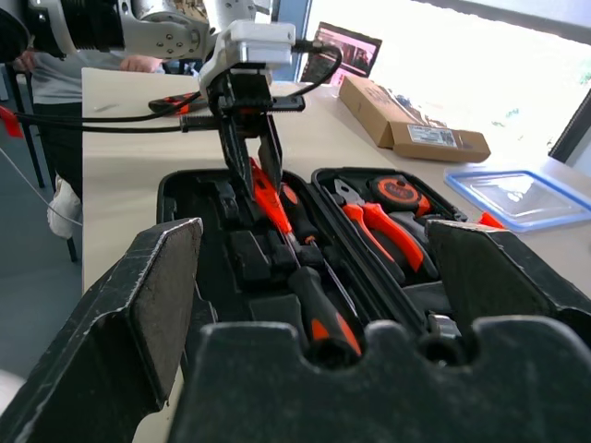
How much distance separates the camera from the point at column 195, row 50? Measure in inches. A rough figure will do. 14
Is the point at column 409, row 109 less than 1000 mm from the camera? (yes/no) Yes
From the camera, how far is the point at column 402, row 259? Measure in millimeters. 303
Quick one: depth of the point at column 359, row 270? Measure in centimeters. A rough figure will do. 27
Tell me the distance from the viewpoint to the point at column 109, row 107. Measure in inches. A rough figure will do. 20
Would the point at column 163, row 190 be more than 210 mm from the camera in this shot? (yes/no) Yes
